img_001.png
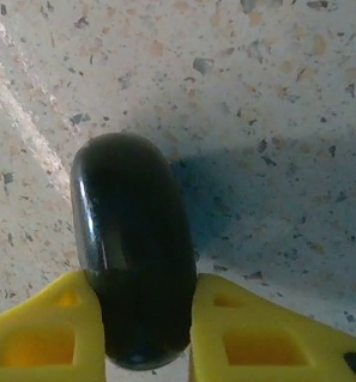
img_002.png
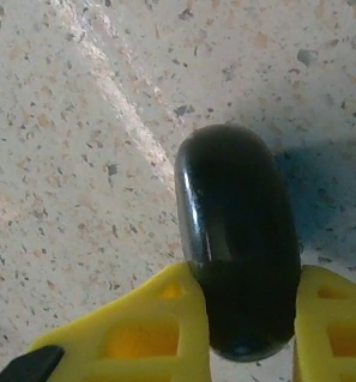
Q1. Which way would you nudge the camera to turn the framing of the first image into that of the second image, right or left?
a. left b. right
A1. a.

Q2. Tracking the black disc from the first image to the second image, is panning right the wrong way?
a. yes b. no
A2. b.

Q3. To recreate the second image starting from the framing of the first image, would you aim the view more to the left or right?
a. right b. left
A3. b.

